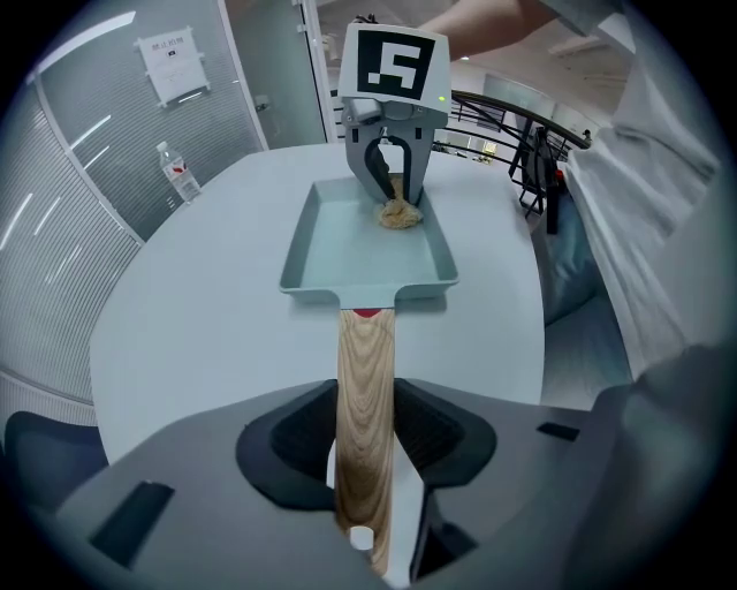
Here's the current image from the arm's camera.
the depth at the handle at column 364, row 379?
0.100 m

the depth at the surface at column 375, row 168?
0.178 m

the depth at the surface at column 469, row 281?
0.174 m

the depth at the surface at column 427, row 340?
0.147 m

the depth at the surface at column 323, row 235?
0.214 m

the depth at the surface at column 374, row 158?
0.174 m

